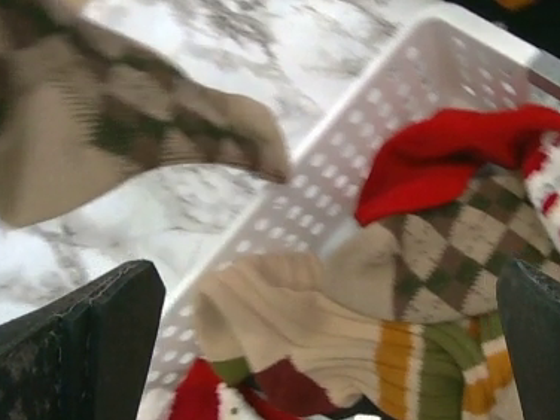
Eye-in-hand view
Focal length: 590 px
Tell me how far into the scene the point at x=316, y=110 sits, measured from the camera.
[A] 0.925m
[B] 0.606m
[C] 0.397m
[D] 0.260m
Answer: [C] 0.397m
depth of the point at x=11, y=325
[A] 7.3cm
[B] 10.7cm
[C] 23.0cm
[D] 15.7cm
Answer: [B] 10.7cm
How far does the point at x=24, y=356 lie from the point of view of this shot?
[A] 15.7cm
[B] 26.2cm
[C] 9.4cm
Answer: [C] 9.4cm
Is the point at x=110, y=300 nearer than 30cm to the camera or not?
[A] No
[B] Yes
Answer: [B] Yes
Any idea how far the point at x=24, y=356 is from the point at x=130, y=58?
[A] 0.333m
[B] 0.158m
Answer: [B] 0.158m
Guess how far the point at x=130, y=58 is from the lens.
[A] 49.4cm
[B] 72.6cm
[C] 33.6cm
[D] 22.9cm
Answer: [D] 22.9cm
